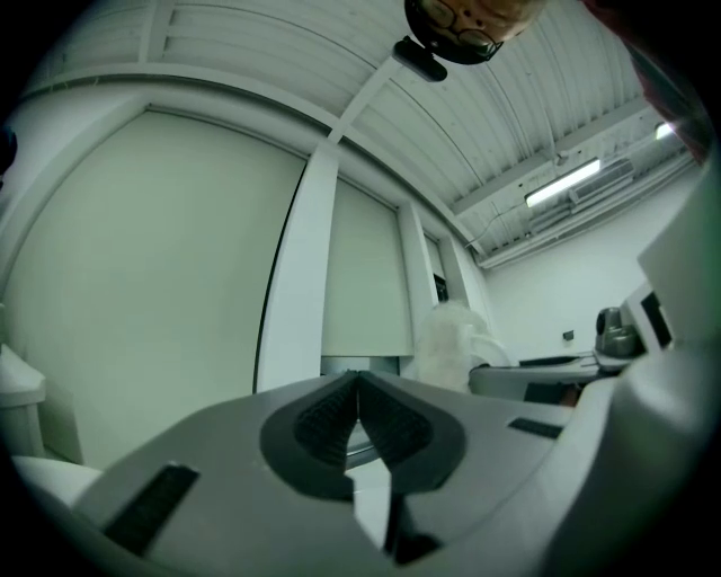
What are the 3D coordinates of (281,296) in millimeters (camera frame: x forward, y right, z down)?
(594, -290, 31)

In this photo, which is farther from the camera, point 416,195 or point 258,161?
point 416,195

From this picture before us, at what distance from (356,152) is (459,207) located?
137.6 cm

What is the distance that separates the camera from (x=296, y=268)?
0.668 metres

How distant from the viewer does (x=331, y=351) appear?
77.9 cm

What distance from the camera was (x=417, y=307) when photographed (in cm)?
121.1

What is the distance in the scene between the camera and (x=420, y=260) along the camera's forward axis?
1.304 m

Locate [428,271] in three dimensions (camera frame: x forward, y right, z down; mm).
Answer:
(1261, 533, -135)

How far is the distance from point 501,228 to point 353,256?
2610 millimetres

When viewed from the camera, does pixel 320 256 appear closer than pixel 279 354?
No

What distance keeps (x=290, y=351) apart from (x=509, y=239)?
11.627ft

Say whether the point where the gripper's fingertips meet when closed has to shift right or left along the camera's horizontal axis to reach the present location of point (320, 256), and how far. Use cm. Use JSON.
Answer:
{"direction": "left", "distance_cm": 18.8}

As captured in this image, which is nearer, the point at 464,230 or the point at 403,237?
the point at 403,237

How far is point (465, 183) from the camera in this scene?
5.157 feet

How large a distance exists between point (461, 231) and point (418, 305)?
159.5 centimetres

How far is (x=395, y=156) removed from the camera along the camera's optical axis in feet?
4.421

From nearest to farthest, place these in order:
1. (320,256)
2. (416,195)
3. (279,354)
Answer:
(279,354) < (320,256) < (416,195)

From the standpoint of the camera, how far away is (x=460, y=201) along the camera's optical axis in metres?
1.789

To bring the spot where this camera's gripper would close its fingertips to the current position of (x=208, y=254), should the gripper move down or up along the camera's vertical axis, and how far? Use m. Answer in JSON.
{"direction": "up", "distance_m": 0.199}

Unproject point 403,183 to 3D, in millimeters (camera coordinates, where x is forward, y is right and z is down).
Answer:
(1555, 452, -1083)

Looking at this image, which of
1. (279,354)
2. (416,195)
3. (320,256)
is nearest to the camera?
(279,354)

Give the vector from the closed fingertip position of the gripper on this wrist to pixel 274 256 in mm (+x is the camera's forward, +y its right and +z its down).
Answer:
(655, -421, -209)

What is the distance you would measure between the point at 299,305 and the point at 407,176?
152.6 cm

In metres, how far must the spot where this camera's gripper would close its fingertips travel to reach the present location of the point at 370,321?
0.886

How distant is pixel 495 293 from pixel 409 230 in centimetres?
225.1

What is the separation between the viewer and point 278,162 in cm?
94.7

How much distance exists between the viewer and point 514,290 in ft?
7.426
